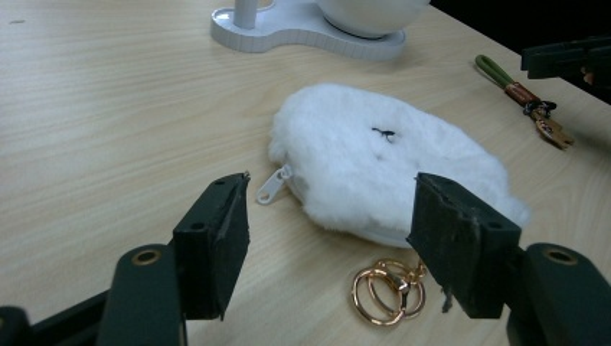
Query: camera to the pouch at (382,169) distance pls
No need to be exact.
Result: 0.17 meters
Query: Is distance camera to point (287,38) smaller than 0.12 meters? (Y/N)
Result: N
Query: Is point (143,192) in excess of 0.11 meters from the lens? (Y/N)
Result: Y
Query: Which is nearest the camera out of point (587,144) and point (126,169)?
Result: Point (126,169)
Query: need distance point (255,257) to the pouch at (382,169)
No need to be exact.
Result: 0.08 meters
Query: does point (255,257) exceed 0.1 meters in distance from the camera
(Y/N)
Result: Y
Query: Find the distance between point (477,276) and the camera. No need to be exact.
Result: 0.07 meters
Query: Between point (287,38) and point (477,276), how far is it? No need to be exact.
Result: 0.29 meters
